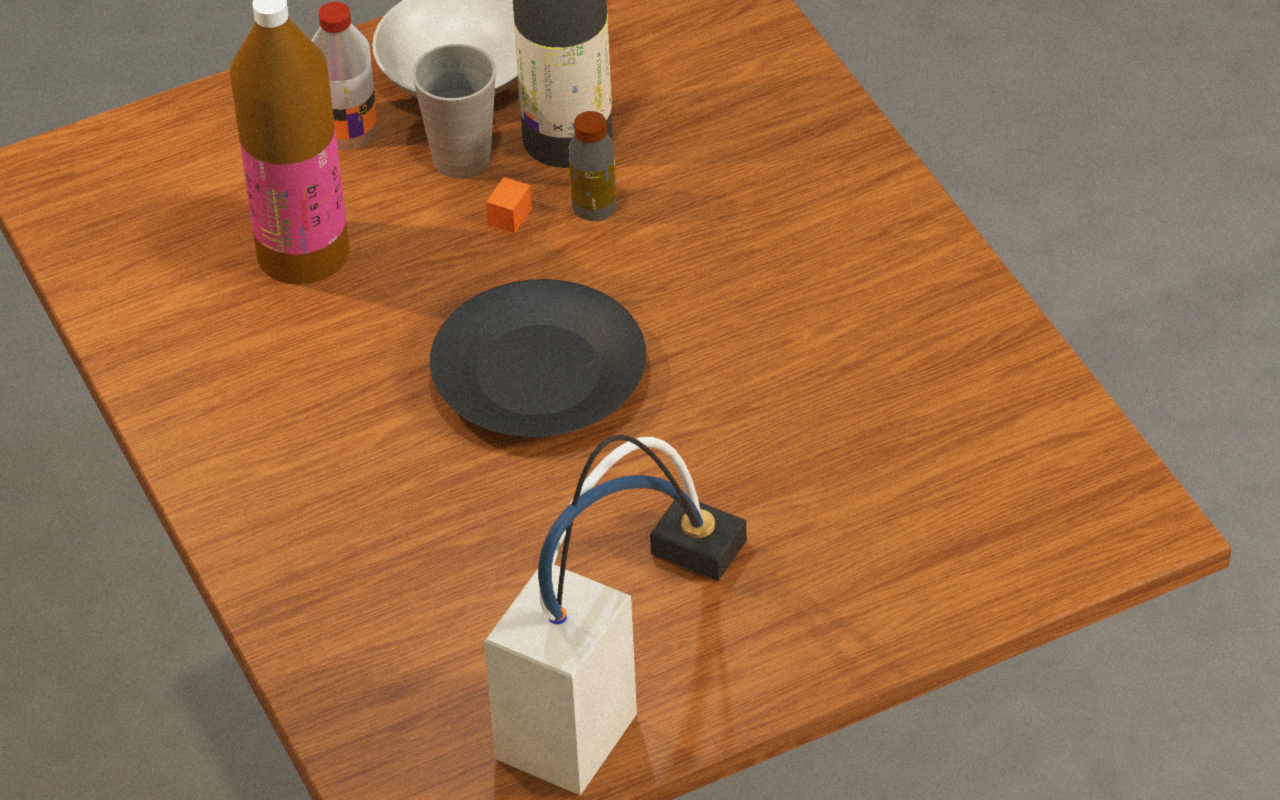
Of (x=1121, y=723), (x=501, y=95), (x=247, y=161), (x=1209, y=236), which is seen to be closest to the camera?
(x=247, y=161)

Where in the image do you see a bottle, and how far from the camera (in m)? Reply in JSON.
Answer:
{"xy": [592, 168], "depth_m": 3.568}

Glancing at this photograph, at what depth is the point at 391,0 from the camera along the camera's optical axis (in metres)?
5.159

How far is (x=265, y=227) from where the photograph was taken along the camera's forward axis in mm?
3530

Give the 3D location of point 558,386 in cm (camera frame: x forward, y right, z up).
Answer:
(346.9, -7.4, 1.2)

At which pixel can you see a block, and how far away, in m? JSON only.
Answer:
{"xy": [509, 205], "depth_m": 3.593}

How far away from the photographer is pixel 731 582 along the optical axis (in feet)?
10.861

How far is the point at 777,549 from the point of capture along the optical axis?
131.28 inches

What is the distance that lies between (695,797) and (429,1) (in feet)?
3.235

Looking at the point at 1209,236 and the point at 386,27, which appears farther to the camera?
the point at 1209,236

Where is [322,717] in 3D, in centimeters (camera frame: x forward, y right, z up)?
(322.3, -26.8, -26.8)

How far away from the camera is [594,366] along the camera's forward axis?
3.485 metres

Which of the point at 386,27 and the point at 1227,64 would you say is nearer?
the point at 386,27

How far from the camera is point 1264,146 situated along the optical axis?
4915 mm

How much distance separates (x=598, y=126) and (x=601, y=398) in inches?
10.74

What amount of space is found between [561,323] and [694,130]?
29.0 centimetres

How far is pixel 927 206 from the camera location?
3619mm

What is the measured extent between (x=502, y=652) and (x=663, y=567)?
29.3 cm

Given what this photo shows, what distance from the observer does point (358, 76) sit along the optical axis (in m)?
3.634
